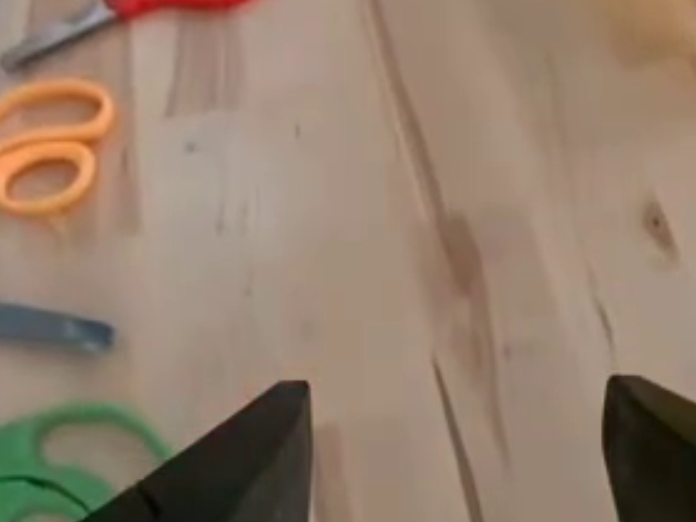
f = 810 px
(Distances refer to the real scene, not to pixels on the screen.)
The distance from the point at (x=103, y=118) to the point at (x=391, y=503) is 18 centimetres.
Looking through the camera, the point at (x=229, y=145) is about 30 centimetres away.
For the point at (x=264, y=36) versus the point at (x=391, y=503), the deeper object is the point at (x=264, y=36).
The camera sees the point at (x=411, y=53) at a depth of 32 centimetres.
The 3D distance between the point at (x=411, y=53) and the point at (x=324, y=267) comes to 10 centimetres.
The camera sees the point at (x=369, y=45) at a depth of 32 centimetres.
